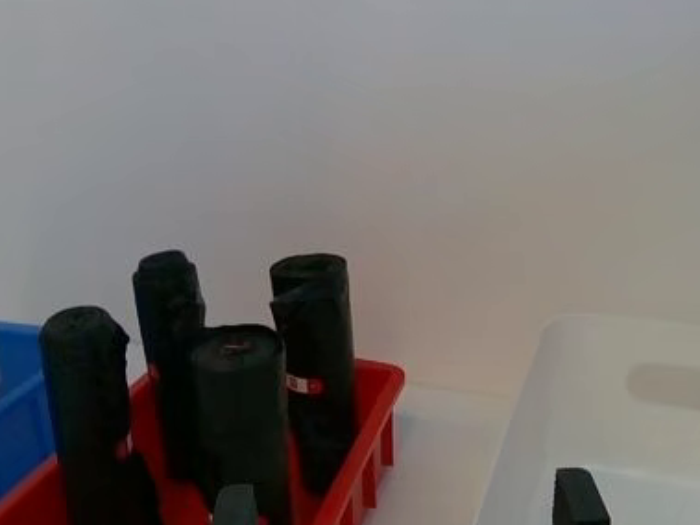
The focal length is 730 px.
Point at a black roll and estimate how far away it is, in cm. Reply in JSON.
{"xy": [109, 494], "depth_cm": 39.2}
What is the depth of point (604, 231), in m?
0.53
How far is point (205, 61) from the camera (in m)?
0.57
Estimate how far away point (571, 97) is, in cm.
50.3
